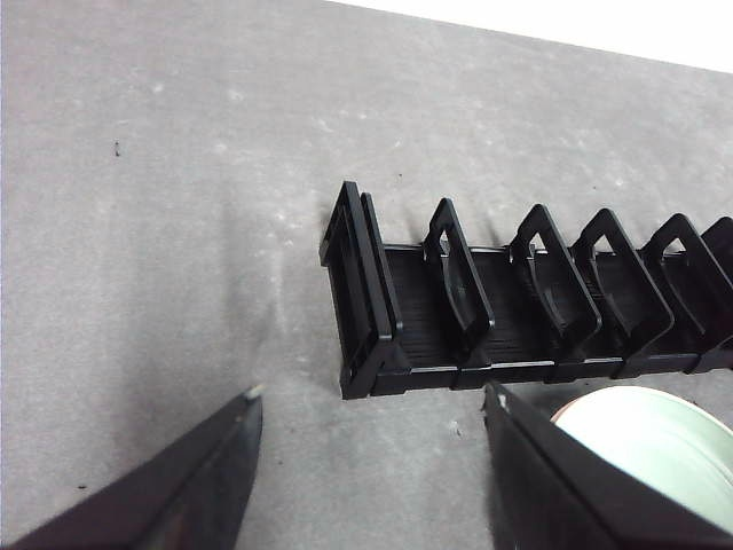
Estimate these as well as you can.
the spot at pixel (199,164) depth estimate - 41.8cm.
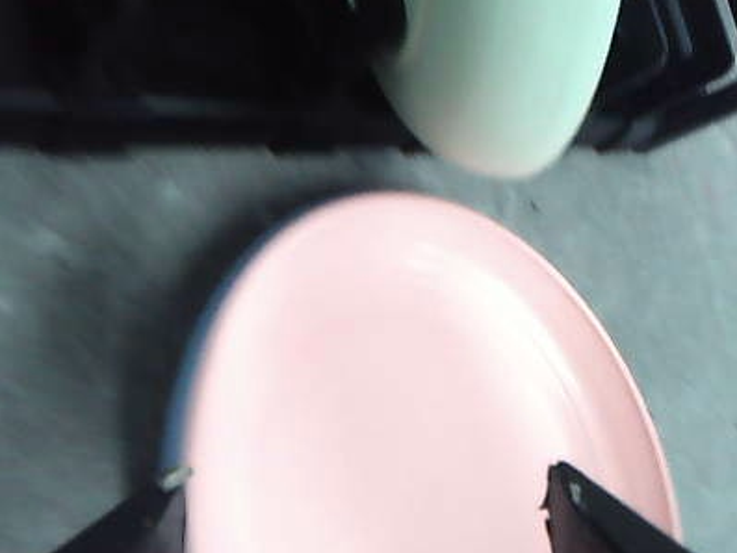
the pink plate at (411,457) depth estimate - 29.0cm.
